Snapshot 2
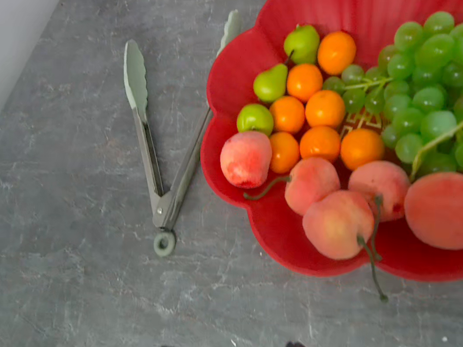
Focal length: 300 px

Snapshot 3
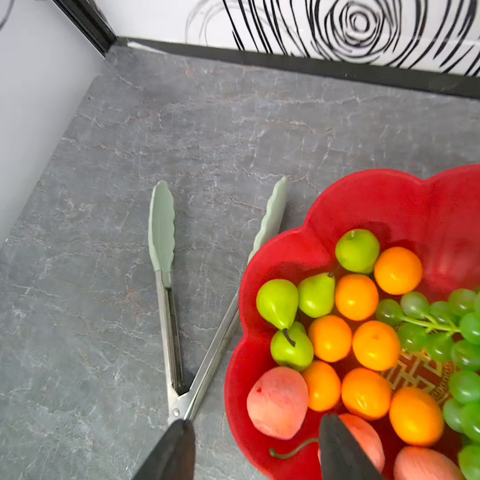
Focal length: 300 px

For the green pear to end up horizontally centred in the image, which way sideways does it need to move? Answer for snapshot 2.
left
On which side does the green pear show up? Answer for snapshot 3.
right
